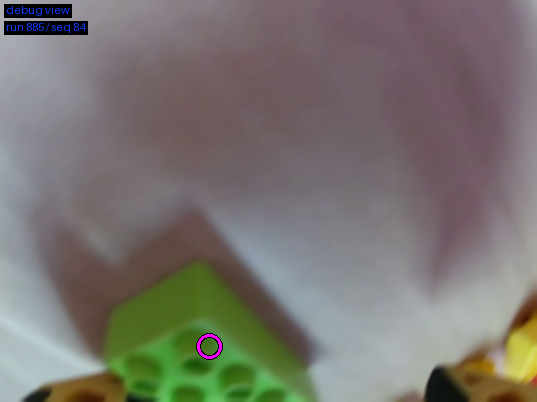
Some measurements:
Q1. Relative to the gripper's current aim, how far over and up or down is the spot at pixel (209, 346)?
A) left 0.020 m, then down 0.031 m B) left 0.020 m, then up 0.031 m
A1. B) left 0.020 m, then up 0.031 m

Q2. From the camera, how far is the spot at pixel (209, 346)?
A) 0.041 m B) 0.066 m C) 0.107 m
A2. B) 0.066 m

